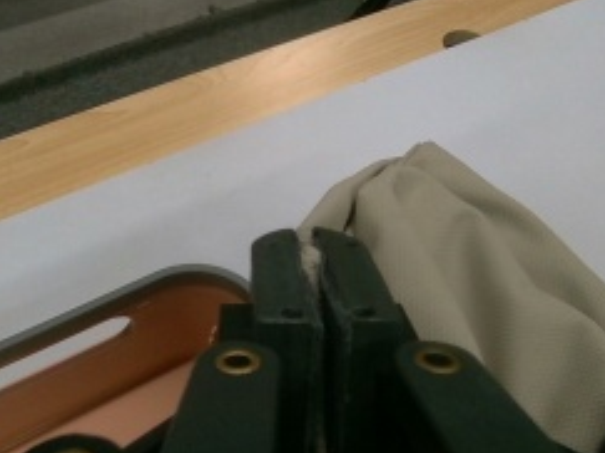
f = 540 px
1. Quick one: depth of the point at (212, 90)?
Approx. 0.477 meters
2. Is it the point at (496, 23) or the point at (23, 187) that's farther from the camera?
The point at (496, 23)
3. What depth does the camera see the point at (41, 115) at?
Approx. 1.237 meters
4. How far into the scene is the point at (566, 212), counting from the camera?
Approx. 0.415 meters
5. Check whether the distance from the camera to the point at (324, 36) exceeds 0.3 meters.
Yes
